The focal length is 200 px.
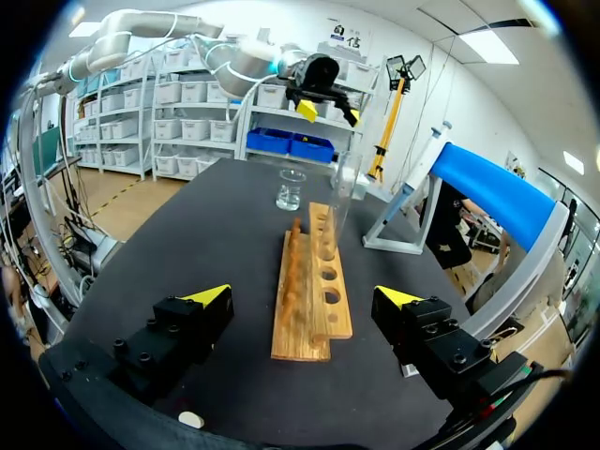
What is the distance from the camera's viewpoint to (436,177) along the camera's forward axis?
1.071 ft

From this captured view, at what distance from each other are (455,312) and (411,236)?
0.872 ft

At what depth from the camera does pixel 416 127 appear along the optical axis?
6.871 ft

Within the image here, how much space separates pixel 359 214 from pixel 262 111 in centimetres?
156.8

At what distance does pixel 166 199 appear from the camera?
1.695 meters

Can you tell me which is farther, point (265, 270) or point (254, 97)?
point (254, 97)

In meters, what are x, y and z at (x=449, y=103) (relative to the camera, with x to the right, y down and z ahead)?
(2.050, -1.632, 1.857)

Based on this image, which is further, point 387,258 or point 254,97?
point 254,97

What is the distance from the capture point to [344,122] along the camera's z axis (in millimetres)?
1690

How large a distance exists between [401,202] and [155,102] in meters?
2.475

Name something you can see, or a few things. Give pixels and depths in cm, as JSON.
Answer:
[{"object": "tube", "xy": [346, 192], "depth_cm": 19.0}]

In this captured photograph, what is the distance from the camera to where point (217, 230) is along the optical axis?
0.362 meters

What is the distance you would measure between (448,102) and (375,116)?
1.245 m

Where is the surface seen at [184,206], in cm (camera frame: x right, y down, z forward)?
(-27.9, -3.0, 40.1)

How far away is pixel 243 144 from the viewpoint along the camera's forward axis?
1783 millimetres

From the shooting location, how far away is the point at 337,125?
168.8 centimetres

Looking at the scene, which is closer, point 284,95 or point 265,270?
point 265,270

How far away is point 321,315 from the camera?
0.533 feet
